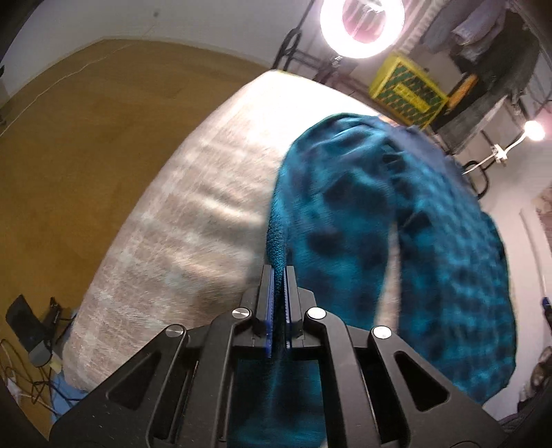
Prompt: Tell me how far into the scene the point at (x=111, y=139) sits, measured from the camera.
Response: 20.1 inches

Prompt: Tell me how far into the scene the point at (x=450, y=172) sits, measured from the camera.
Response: 16.5 inches

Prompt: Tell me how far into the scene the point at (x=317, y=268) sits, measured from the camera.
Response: 6.2 inches

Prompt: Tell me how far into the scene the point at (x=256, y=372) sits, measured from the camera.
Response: 4.1 inches

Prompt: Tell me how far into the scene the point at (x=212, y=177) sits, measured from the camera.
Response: 7.1 inches

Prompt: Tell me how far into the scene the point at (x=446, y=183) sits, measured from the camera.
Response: 14.6 inches

